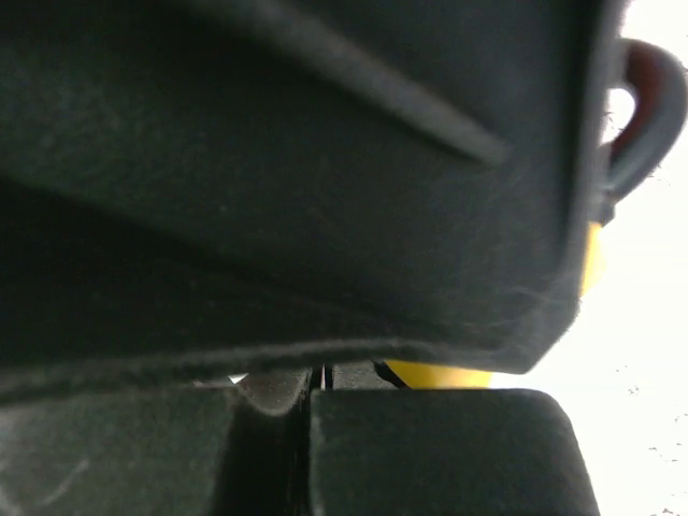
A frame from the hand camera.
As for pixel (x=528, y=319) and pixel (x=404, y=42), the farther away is pixel (x=528, y=319).
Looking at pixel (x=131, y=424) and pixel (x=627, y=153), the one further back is pixel (x=627, y=153).
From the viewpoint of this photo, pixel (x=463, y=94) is 3.2 cm away.
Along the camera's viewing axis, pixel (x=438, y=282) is 4.4 cm out.
